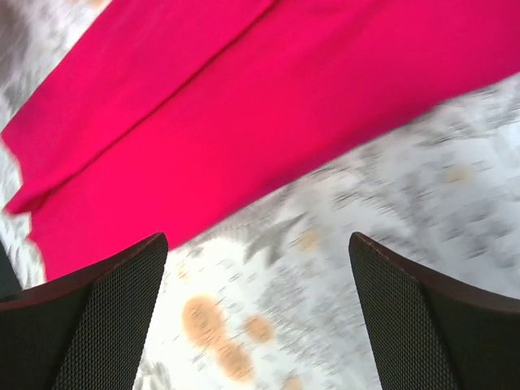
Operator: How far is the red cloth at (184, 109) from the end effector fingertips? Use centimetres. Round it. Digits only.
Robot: 15
